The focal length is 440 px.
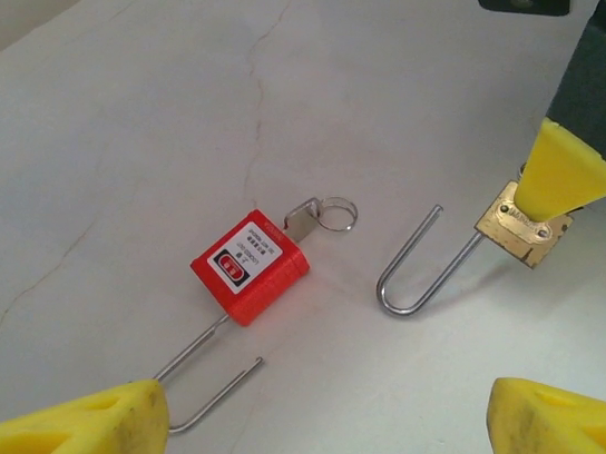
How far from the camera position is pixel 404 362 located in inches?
7.41

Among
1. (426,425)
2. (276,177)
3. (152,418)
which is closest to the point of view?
(152,418)

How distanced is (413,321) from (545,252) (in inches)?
2.47

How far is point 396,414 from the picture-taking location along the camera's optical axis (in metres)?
0.178

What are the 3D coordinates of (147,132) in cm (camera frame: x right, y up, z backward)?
(-11.0, 6.7, -31.6)

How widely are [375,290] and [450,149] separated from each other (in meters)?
0.095

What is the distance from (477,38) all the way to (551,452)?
284mm

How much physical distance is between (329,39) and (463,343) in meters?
0.240

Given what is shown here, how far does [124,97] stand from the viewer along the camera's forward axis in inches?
13.64

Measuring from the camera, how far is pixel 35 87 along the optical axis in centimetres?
38.6

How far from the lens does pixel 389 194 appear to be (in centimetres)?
23.8

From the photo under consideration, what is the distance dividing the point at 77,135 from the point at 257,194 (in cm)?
16.8

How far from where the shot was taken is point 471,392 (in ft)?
0.574

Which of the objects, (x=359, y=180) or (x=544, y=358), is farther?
(x=359, y=180)

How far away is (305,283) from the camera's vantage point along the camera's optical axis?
0.221 m

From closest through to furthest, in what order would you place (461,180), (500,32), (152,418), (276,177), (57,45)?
(152,418)
(461,180)
(276,177)
(500,32)
(57,45)

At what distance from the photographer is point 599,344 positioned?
0.566 feet

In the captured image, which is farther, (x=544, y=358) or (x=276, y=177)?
(x=276, y=177)

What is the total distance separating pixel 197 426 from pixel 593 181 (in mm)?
187

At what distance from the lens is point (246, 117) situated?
0.984 ft

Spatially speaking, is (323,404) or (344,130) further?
(344,130)

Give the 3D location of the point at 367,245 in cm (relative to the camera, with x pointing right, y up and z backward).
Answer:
(3.3, -1.0, -22.4)

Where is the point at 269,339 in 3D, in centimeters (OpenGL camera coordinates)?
(-1.6, -5.4, -20.9)
